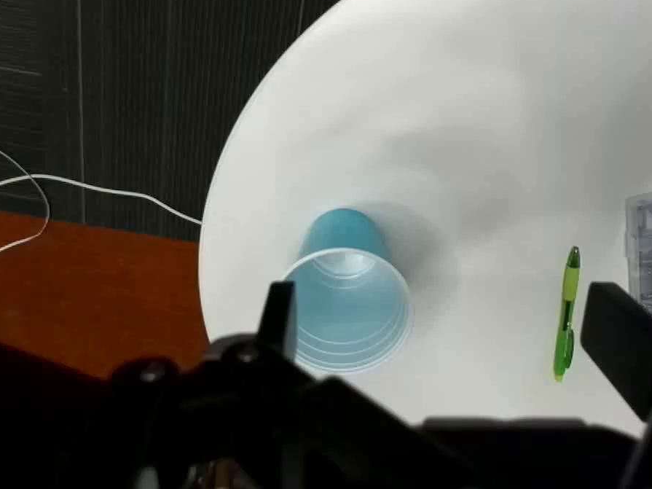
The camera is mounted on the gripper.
Give me the depth of the pen located at (564,315). I need it in centimetres.
47.4

How far from the camera would you say the cup located at (351,313) is in centimetres?
43.6

86cm — is point (400,98) closer than that to the camera?
Yes

